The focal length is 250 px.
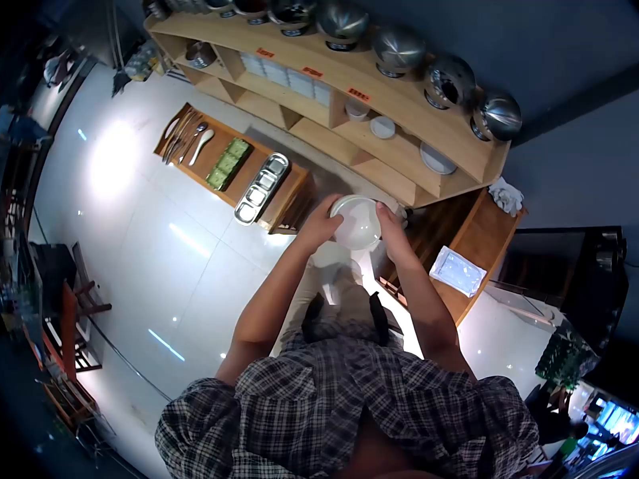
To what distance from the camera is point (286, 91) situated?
3.397ft

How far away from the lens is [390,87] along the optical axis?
662mm

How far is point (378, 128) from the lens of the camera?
0.99 meters

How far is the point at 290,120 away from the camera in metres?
1.35

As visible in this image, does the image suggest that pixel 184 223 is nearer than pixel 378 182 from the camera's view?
No

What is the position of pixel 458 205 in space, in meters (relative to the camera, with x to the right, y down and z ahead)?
(0.618, -0.150, 0.959)

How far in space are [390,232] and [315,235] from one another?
0.14m

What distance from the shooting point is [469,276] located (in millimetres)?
813

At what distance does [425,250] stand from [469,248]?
0.24m

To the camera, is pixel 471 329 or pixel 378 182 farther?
pixel 471 329

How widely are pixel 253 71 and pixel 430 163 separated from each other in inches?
39.09

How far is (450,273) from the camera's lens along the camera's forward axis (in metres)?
0.81

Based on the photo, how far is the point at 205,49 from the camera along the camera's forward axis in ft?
3.13

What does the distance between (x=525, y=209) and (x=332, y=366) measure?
42.66 inches

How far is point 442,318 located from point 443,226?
2.458 feet

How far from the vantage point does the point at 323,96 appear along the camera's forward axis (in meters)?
0.95

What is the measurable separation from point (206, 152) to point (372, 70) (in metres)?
0.68

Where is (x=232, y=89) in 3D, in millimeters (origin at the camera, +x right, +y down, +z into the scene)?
(-594, -978, 1328)

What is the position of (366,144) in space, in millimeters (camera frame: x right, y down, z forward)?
(212, -436, 1049)

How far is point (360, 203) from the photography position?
1.649 ft
